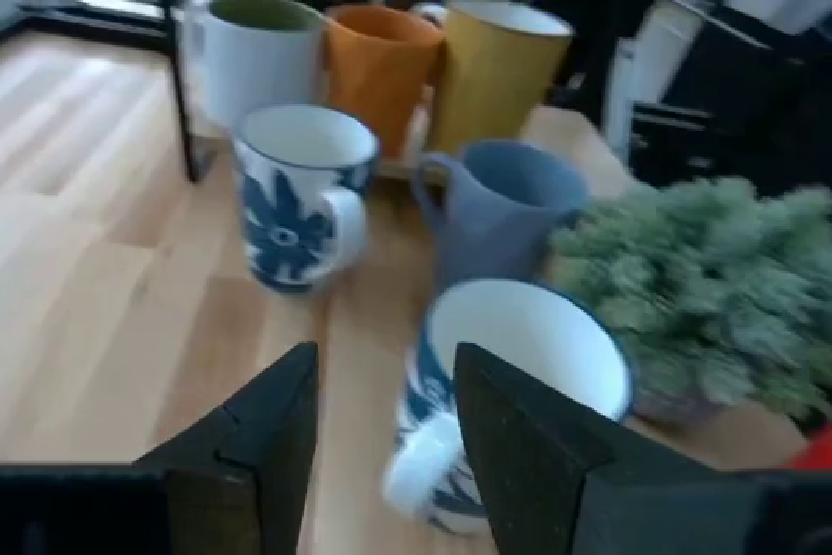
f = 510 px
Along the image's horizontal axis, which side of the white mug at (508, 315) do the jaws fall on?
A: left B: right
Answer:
A
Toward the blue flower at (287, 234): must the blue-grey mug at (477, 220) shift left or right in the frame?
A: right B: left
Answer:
B
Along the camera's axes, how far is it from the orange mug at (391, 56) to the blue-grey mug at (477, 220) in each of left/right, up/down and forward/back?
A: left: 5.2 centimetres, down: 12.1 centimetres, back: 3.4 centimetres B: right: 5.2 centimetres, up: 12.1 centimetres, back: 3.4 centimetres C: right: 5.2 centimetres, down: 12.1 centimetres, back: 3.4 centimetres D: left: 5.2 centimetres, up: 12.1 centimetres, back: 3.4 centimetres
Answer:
C
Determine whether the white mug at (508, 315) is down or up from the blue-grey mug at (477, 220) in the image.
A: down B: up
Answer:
A
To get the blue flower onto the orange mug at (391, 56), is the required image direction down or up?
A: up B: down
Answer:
A
